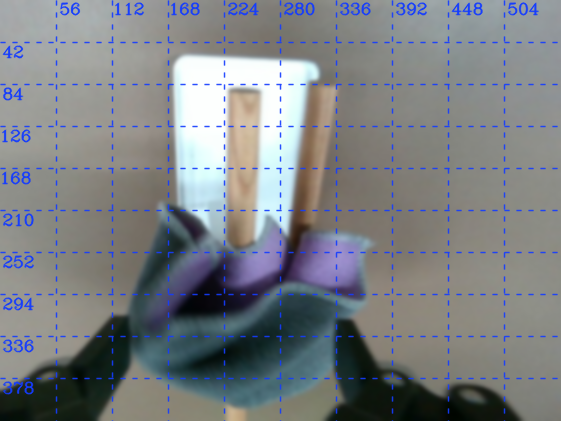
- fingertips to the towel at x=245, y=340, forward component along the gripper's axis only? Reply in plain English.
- Close to 2.3 cm.
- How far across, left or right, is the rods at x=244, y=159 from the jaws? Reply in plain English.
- For the rods at x=244, y=159: 0.4 cm to the right.
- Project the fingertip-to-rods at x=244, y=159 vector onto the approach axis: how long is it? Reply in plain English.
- I'd say 1.3 cm.
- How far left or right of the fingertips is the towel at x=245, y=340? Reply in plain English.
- 0.5 cm to the right, roughly.
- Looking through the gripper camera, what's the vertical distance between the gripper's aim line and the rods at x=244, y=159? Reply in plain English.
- Looks like 8.1 cm up.
